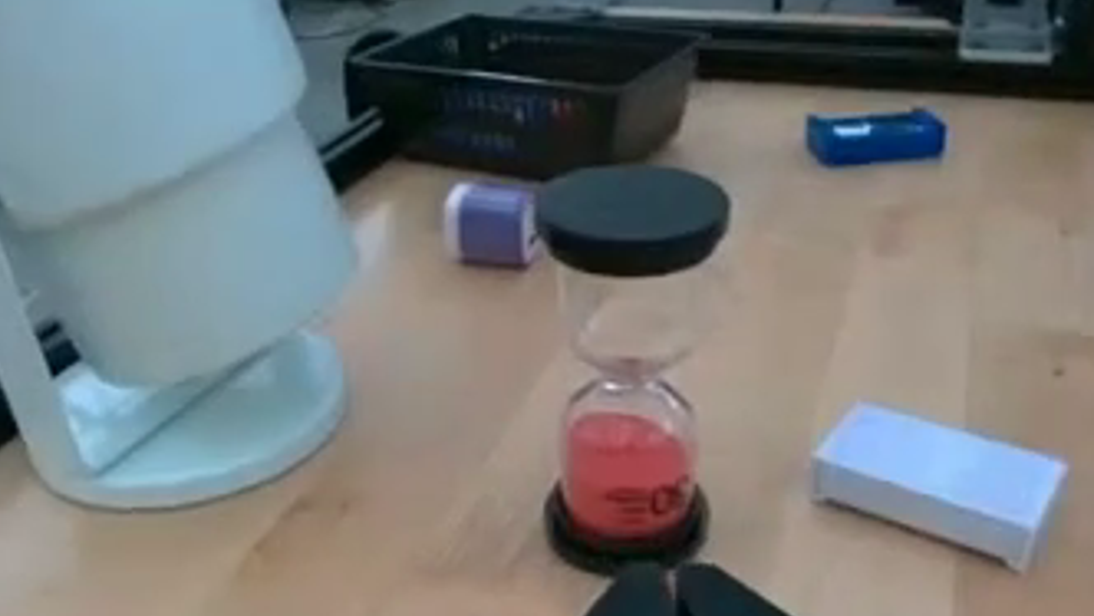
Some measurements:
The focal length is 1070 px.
Which one is closer to the lens, the red sand timer or the white rectangular block, in this image? Answer in a sentence.
Measured from the camera, the closer of the red sand timer and the white rectangular block is the red sand timer.
how long is the white rectangular block actually, not in the image
Answer in a sentence.
The span of the white rectangular block along its longest direction is 6.2 centimeters.
